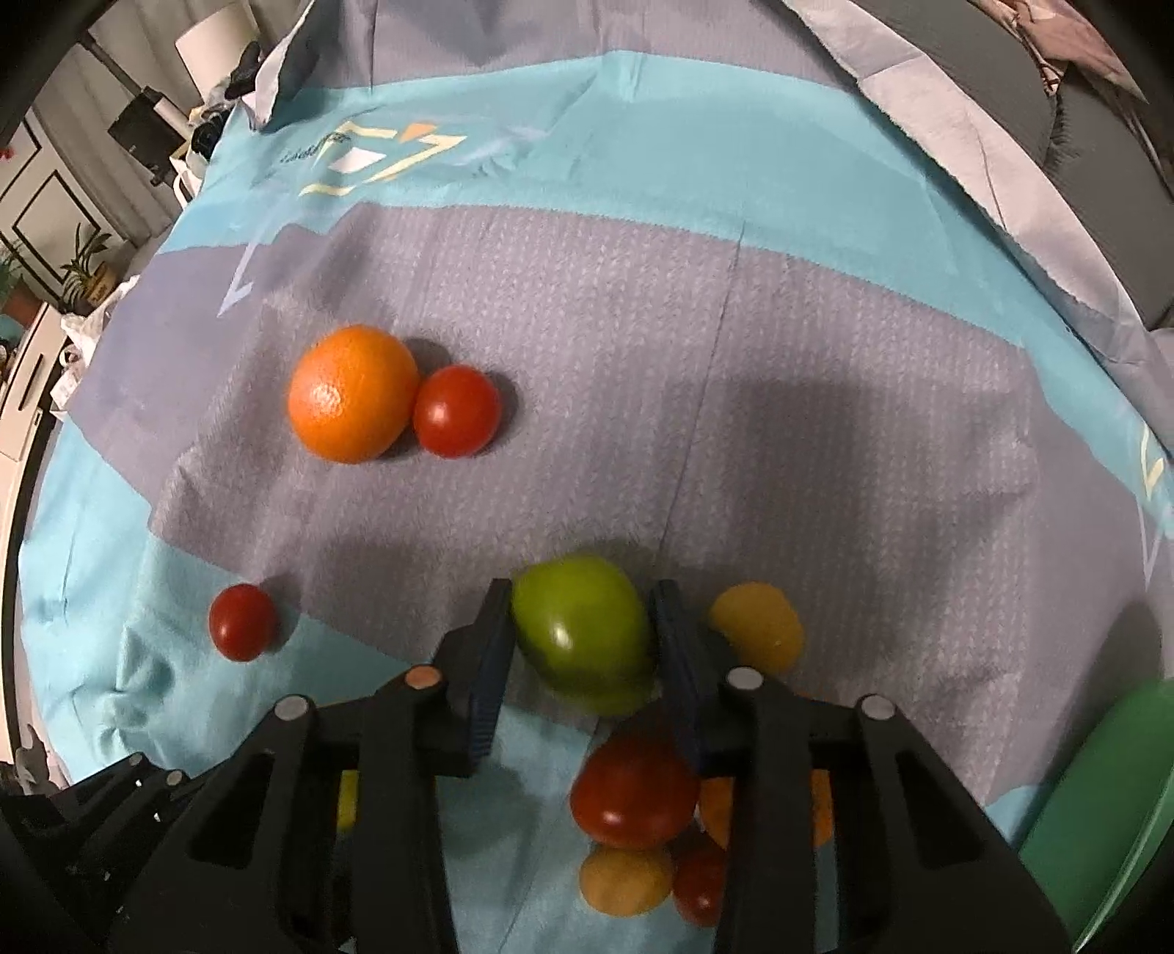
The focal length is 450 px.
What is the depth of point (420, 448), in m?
0.145
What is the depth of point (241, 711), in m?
0.112
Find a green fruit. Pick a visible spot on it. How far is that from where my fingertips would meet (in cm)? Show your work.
Where the fingertips would meet: pixel (593, 604), depth ≈ 12.9 cm
Green fruit: pixel (580, 617), depth ≈ 9.6 cm
Ahead = object depth - fingertip depth = 9.6 - 12.9 = -3.3 cm
Right of the fingertips ≈ -0.3 cm
Down from the fingertips ≈ -0.6 cm
Total distance = sqrt(ahead^2 + right^2 + down^2) = sqrt((-3.3)^2 + (-0.3)^2 + (-0.6)^2) = 3.4 cm
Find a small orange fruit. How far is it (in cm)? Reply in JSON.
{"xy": [352, 389], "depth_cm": 11.4}
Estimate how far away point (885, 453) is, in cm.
12.1
